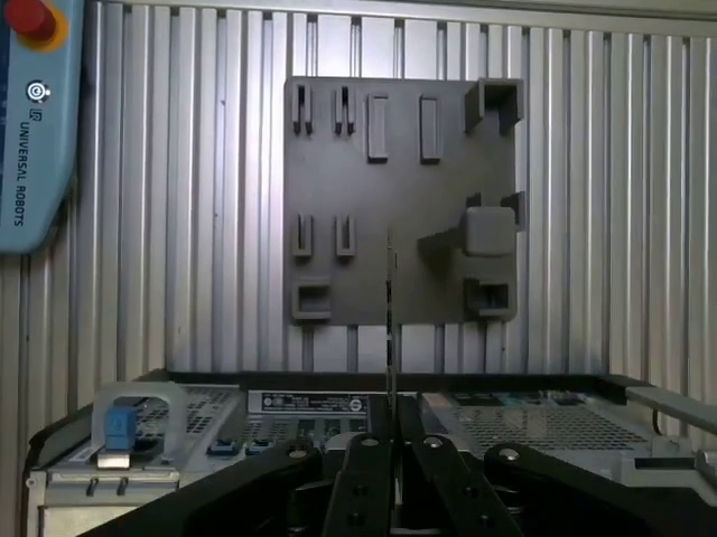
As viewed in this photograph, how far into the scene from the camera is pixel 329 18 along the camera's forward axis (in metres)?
0.394

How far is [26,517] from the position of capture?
8.92 inches

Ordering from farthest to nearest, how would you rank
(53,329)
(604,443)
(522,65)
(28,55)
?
1. (522,65)
2. (53,329)
3. (28,55)
4. (604,443)

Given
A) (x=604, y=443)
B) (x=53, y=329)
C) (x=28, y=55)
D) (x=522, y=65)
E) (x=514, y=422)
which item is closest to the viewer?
(x=604, y=443)

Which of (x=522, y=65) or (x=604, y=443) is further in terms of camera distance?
(x=522, y=65)

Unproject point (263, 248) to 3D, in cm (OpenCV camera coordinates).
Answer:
(-8.2, -2.2, 38.6)

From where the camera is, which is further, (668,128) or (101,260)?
(668,128)

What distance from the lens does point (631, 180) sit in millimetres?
417

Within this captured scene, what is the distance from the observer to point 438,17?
40.1 centimetres

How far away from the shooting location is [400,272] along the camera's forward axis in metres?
0.389

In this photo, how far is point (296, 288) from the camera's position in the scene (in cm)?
34.7

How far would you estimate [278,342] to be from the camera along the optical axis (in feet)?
1.266

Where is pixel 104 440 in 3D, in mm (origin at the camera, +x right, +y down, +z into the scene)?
(-131, 86, 226)

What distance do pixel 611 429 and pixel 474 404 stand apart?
0.095m

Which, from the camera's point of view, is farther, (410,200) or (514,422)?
(410,200)

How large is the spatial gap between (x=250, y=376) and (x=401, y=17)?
1.141 feet

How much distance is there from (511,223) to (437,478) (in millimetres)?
193

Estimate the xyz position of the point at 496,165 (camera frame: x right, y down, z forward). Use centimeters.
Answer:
(12.6, -9.8, 39.7)

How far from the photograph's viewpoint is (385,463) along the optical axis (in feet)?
0.318

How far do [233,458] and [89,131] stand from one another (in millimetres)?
310

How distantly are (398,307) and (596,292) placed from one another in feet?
0.624

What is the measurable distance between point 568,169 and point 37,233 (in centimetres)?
45.6

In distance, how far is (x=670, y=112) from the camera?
1.384ft
